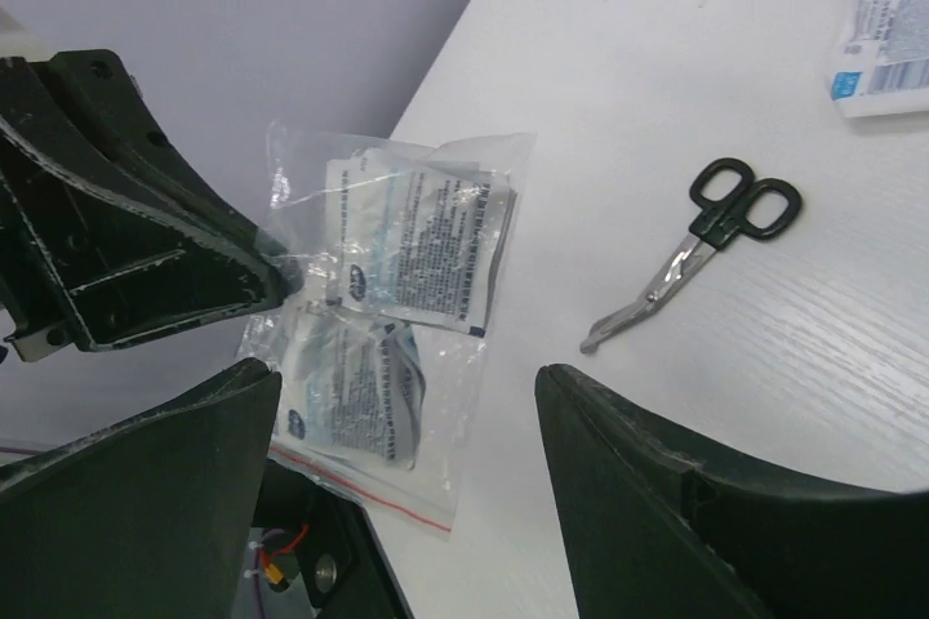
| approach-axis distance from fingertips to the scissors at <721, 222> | 15.8 centimetres |
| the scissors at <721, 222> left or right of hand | right |
